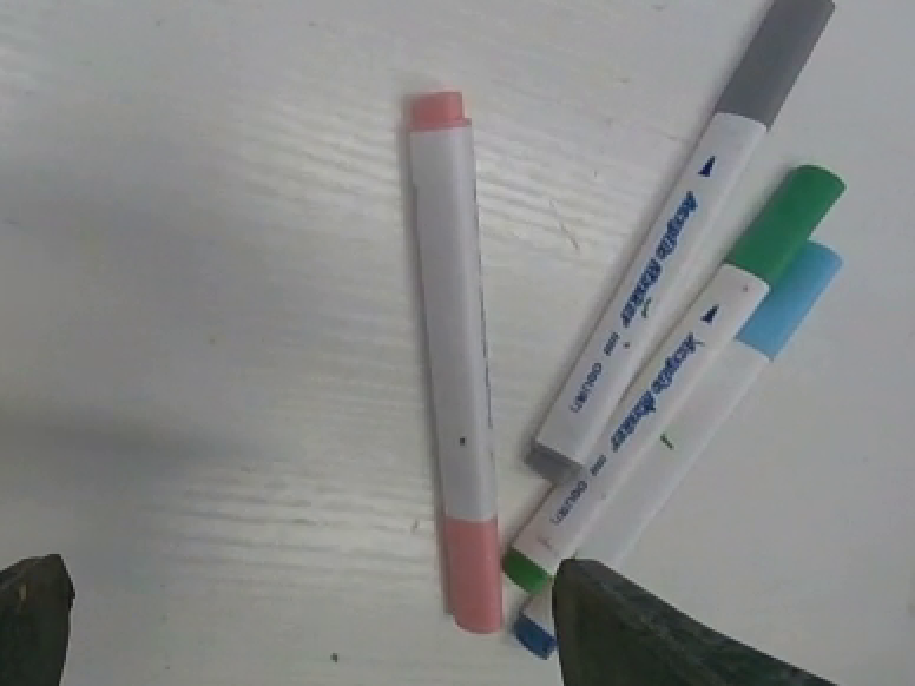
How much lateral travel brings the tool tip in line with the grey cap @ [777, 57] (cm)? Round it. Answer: 10 cm to the right
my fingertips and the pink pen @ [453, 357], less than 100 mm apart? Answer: yep
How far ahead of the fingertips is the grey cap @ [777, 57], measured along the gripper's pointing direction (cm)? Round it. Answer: around 12 cm
